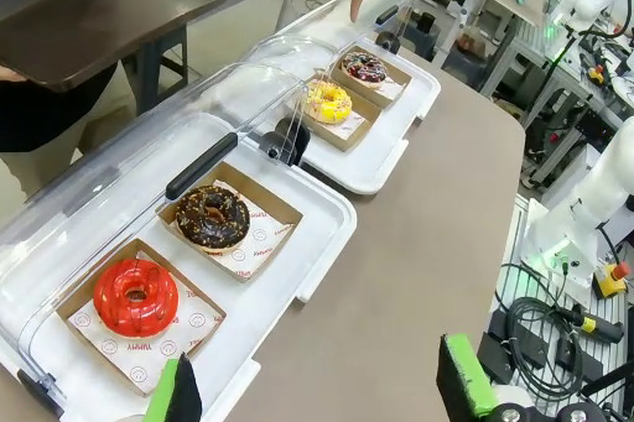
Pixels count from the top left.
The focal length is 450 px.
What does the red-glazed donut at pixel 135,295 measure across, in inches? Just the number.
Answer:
3.7
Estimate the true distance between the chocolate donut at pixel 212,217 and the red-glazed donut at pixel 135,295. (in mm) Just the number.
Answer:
152
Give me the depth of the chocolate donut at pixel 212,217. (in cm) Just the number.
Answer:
59.0
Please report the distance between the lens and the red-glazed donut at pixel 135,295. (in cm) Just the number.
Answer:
49.8
